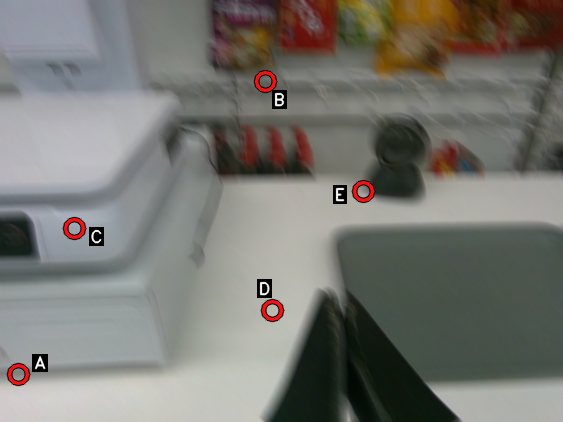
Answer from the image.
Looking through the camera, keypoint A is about 37.8 centimetres away.
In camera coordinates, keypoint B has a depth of 108.3 centimetres.
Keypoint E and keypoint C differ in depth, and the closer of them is keypoint C.
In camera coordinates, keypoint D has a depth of 45.4 centimetres.
